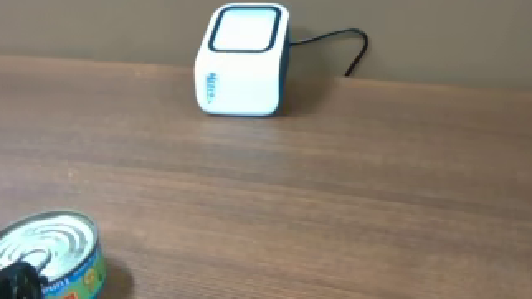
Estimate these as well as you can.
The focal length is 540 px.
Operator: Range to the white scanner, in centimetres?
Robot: 54.7 centimetres
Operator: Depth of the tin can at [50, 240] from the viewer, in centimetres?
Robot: 34.6 centimetres
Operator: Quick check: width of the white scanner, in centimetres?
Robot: 9.6 centimetres
